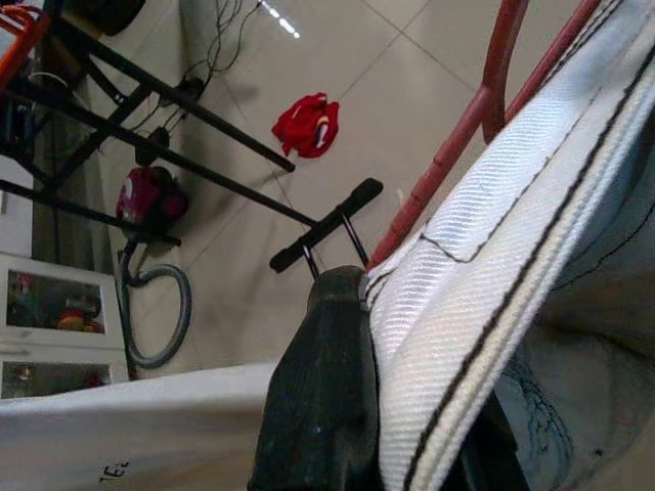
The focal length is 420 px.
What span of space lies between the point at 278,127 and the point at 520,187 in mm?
1193

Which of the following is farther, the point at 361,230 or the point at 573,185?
the point at 361,230

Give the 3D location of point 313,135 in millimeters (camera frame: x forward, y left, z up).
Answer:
(1108, 45, 293)

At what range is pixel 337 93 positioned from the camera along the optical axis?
3.757ft

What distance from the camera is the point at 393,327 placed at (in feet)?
0.216

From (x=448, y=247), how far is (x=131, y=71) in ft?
3.110

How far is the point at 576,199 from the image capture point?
2.28 inches

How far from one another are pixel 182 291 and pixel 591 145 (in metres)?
1.333

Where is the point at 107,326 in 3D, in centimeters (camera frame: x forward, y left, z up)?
(134.5, 72.6, -26.7)

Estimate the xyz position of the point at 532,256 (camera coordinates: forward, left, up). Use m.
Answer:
(0.057, -0.028, -0.002)

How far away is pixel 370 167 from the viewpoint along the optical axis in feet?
3.365

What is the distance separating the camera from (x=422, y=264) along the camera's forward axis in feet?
0.226

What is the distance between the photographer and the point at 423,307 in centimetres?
6.4

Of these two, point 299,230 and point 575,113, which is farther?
point 299,230

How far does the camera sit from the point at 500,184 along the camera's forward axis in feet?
0.224

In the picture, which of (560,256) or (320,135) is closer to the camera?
(560,256)

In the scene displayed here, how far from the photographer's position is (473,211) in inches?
2.69

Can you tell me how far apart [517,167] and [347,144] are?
3.427 ft

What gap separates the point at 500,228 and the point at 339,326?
2.9cm

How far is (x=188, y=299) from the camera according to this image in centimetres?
127.5

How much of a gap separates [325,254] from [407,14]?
2.162 feet
